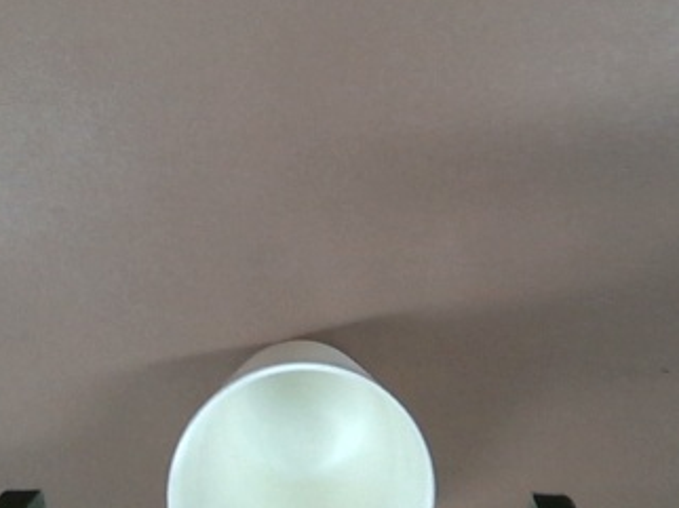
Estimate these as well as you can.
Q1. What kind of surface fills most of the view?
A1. A plain brownish surface

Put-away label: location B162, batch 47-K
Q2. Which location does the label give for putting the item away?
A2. B162

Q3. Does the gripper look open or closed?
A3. The gripper looks open, with its two dark tips far apart at the bottom corners of the view.

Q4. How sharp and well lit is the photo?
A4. The photo is a bit soft and grainy, with dim, uneven light and soft shadows.

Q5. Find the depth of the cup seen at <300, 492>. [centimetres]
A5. Roughly 31.1 cm.

